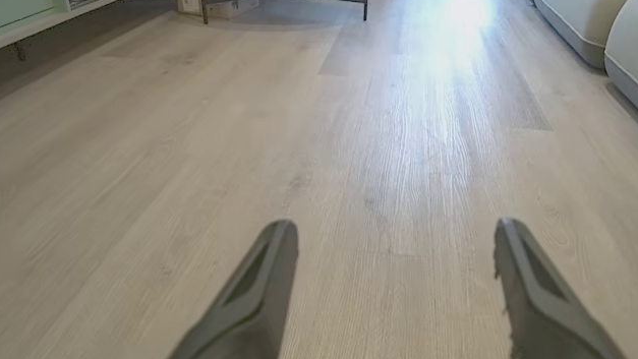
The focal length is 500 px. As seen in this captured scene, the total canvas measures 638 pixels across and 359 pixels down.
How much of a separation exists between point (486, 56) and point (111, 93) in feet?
4.369

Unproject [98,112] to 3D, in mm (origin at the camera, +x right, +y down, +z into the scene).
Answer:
(-585, -182, 1452)

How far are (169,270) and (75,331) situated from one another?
0.527 feet

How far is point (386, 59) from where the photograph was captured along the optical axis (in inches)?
73.59

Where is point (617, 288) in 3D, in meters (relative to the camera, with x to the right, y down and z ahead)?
(0.513, 0.191, 0.789)

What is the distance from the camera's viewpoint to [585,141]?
1.271m

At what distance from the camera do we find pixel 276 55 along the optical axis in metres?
1.891

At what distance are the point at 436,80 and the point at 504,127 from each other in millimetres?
397

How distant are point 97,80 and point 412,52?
1099 millimetres

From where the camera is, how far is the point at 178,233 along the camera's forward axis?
973mm

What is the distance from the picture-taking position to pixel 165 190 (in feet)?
3.627

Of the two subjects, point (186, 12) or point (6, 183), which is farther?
point (186, 12)

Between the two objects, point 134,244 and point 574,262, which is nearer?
point 574,262

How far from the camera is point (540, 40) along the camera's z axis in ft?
7.006

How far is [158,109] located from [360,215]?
0.740 meters

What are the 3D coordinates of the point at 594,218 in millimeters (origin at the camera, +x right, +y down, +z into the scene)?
(578, 83, 970)

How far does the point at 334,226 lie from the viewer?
3.209 feet

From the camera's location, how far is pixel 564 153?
122.2 cm

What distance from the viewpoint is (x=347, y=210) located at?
40.41 inches

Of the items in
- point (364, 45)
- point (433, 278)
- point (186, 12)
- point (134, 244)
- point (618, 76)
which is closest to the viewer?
point (433, 278)

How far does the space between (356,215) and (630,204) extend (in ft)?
2.004

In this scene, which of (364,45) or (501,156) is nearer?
(501,156)

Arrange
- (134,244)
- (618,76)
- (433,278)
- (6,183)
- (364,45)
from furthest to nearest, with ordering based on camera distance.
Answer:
(364,45) → (618,76) → (6,183) → (134,244) → (433,278)
